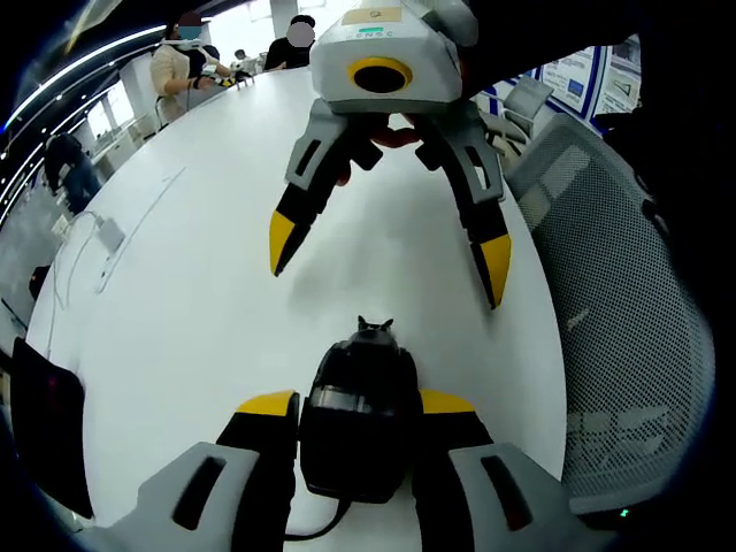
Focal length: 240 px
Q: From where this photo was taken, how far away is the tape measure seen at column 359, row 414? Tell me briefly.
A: It's roughly 7.8 centimeters from the lens.
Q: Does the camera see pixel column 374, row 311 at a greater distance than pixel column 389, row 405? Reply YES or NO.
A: YES
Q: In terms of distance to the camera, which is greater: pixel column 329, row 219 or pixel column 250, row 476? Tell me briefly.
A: Pixel column 329, row 219 is the farther one.
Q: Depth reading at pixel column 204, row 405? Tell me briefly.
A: It's 15.1 centimeters away.
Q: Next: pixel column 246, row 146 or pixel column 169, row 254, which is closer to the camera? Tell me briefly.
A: Should be pixel column 169, row 254.
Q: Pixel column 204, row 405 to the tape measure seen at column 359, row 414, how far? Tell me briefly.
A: I get 15.9 centimeters.
